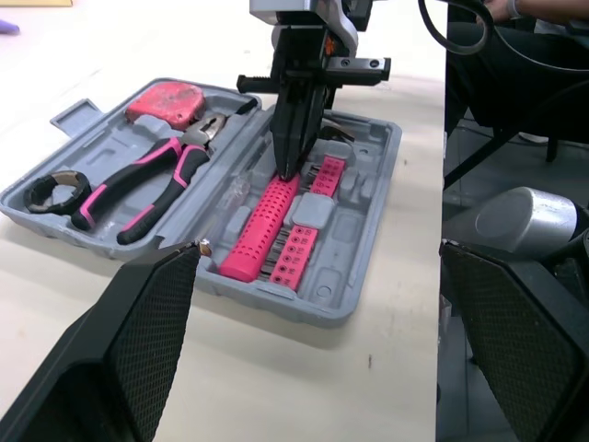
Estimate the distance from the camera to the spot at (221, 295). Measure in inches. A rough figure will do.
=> 8 inches.
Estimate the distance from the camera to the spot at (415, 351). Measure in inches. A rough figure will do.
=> 7 inches.
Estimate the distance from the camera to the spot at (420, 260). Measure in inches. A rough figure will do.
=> 9 inches.
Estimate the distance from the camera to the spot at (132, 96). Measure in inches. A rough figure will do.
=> 13 inches.
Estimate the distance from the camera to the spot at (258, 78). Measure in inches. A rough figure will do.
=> 11 inches.
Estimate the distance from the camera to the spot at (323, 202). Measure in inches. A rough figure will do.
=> 10 inches.
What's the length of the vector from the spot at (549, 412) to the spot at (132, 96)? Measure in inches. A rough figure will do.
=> 14 inches.
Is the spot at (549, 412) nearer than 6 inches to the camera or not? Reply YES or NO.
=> YES.
